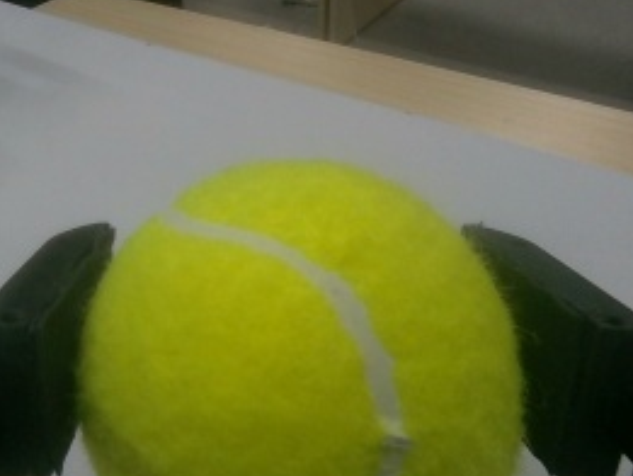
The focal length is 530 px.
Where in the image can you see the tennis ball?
(301,341)

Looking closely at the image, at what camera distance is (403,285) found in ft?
0.231

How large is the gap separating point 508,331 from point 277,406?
3.6cm

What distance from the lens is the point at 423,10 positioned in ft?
6.381

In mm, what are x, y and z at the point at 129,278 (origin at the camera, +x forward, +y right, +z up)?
(71, -26, -6)

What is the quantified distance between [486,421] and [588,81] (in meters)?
1.831

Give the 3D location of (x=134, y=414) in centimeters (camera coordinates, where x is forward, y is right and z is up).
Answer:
(6.5, -2.3, -2.3)

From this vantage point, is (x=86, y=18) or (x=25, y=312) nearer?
(x=25, y=312)

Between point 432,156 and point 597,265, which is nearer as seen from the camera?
point 597,265

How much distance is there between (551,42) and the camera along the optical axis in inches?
71.93

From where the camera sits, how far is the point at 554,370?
0.260ft

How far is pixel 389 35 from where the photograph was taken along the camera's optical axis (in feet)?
5.928

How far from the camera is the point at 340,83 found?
0.373 meters

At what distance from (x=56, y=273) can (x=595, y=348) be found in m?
0.074

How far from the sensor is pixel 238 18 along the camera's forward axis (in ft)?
6.243

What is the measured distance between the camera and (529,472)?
0.573ft

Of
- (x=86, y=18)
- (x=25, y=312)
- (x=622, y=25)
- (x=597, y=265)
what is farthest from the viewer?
(x=622, y=25)

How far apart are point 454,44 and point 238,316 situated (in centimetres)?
188.3
